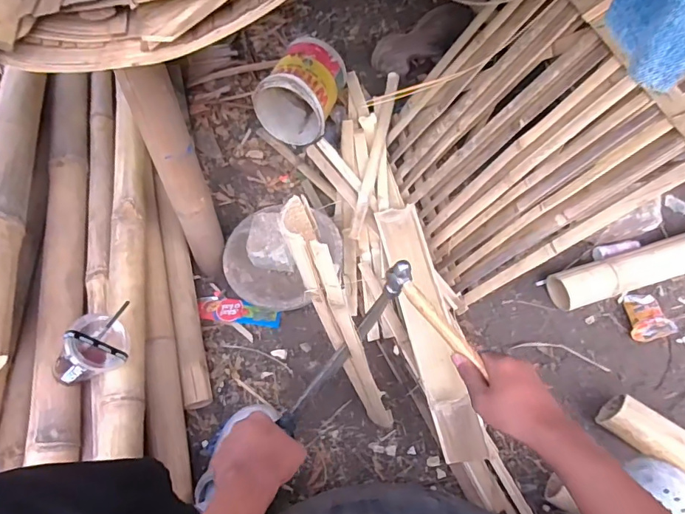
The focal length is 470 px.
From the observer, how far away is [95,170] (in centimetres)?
96.9

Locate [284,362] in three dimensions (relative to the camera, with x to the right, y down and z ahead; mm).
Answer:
(-117, 213, 916)

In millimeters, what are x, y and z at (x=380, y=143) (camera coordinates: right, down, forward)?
(88, -264, 1114)

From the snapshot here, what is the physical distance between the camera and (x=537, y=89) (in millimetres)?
844

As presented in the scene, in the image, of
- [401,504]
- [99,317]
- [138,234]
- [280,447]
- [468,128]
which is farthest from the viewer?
[468,128]

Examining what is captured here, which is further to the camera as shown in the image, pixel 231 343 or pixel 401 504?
pixel 231 343

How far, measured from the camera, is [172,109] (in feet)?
2.344

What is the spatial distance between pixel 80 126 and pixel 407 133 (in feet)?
2.432

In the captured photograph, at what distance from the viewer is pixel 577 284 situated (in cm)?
90.1

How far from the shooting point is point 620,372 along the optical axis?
35.13 inches

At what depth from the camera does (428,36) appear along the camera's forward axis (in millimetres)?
1198

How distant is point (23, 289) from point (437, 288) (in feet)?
2.551

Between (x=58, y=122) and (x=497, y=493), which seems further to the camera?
(x=58, y=122)

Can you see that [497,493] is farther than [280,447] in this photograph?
Yes

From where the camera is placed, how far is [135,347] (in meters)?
0.748

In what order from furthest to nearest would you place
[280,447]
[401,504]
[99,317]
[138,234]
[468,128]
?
[468,128], [138,234], [99,317], [401,504], [280,447]

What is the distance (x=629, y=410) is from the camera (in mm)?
784

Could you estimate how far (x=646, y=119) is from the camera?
0.701 m

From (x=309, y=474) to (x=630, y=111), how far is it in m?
0.778

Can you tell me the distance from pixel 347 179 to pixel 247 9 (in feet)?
2.199

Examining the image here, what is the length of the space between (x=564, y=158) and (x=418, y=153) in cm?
33.3

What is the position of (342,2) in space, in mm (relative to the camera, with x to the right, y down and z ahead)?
(-1, -781, 1482)

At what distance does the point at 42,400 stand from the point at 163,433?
191 millimetres
